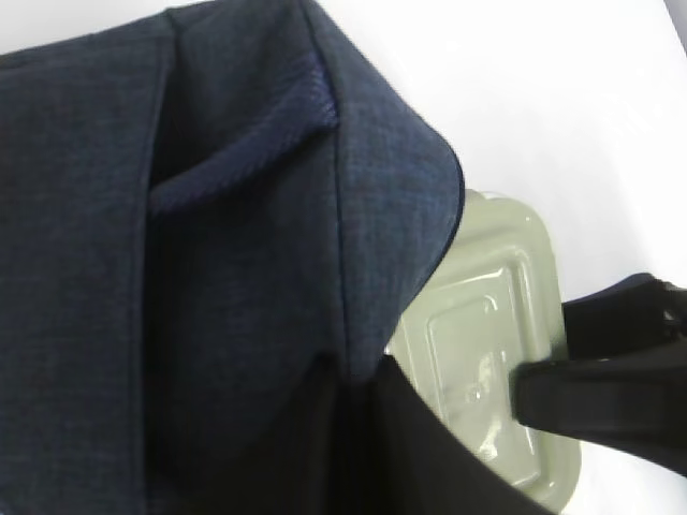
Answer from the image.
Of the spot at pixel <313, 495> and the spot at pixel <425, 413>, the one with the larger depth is the spot at pixel <425, 413>.
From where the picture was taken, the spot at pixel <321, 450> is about 7.7 centimeters away.
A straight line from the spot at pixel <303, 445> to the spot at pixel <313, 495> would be 1.3 centimeters long.
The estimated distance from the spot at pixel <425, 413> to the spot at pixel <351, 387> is 1.5 centimeters.
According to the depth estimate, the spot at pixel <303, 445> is 7.8 centimeters from the camera.
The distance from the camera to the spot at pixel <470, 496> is 6.6 centimeters.
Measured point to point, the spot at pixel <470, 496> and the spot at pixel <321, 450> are 2.2 centimeters apart.
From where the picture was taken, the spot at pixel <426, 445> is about 7.9 centimeters away.
